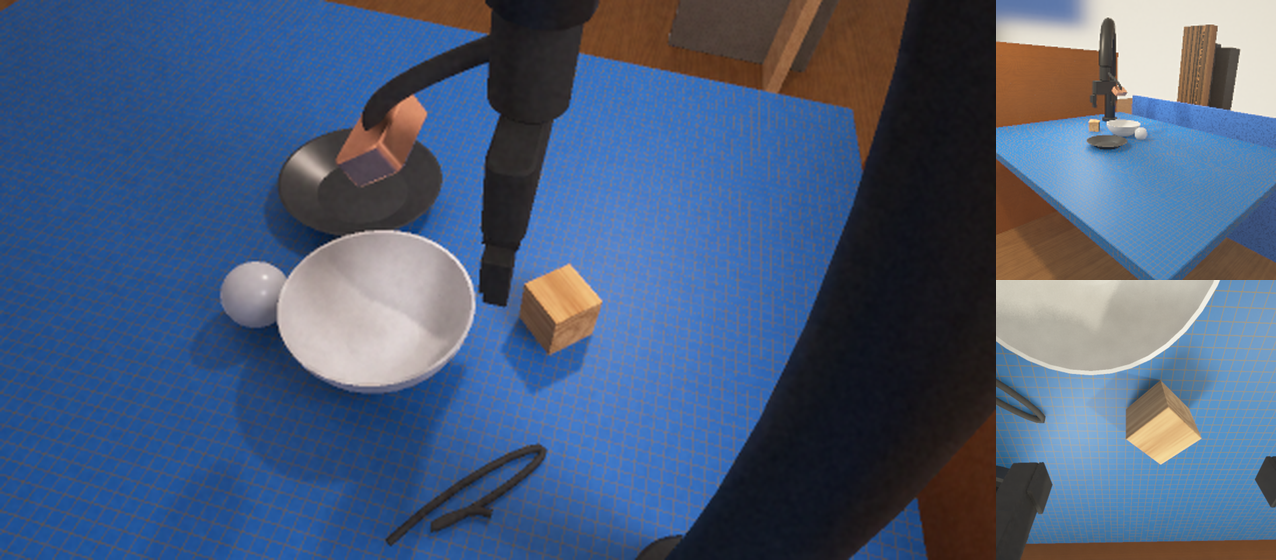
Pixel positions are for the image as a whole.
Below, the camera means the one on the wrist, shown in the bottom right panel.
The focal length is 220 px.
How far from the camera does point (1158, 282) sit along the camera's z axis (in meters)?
0.15

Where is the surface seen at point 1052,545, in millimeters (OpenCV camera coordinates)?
(-177, 267, 458)

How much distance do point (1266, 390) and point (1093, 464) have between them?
218 mm

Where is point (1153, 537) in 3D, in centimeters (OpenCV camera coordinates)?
(3.3, 22.3, 41.0)

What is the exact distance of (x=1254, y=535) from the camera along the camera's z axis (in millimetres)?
420

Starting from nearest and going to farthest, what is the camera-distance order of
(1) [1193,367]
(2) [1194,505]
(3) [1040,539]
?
(1) [1193,367] → (2) [1194,505] → (3) [1040,539]

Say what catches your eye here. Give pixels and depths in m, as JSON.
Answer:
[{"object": "block", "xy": [1160, 424], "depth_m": 0.185}]

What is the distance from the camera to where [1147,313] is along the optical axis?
0.514 feet

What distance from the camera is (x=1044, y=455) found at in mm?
269

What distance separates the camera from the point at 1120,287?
0.16 m

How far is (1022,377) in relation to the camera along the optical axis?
0.676 feet

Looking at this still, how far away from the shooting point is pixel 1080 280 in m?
0.16

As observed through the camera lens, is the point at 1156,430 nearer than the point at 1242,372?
Yes

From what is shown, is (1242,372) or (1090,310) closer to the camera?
(1090,310)

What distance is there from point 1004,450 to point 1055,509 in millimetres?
135

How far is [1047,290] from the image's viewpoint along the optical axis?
0.16m

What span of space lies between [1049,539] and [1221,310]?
445mm

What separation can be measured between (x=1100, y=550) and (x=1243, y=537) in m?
0.29
